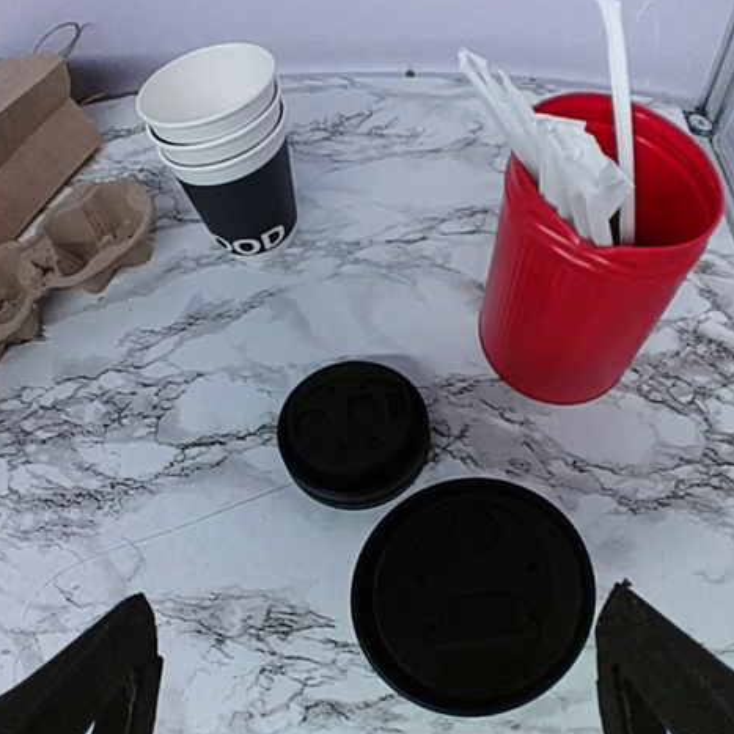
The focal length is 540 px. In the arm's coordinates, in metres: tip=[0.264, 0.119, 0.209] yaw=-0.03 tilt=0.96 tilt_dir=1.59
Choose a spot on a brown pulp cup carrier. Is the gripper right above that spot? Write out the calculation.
Brown pulp cup carrier: pixel (96, 234)
Where the gripper would land: (391, 632)
Gap right in the picture: about -0.247 m
Gap up in the picture: about 0.293 m
Picture right, in the arm's axes = (cos(yaw), sin(yaw)) = (cos(-0.03), sin(-0.03)) = (1.000, -0.030)
Picture up, in the arm's axes = (-sin(yaw), cos(yaw)) = (0.030, 1.000)
Move = gap right * picture right + gap up * picture up = -0.247 * (1.000, -0.030) + 0.293 * (0.030, 1.000) = (-0.238, 0.300) m
New position = tip + move = (0.264, 0.119) + (-0.238, 0.300) = (0.026, 0.419) m
Length of the move = sqrt((-0.238)^2 + 0.300^2) = 0.383 m
Lined up (within 0.02 m)? 0.383 >= 0.02, so no
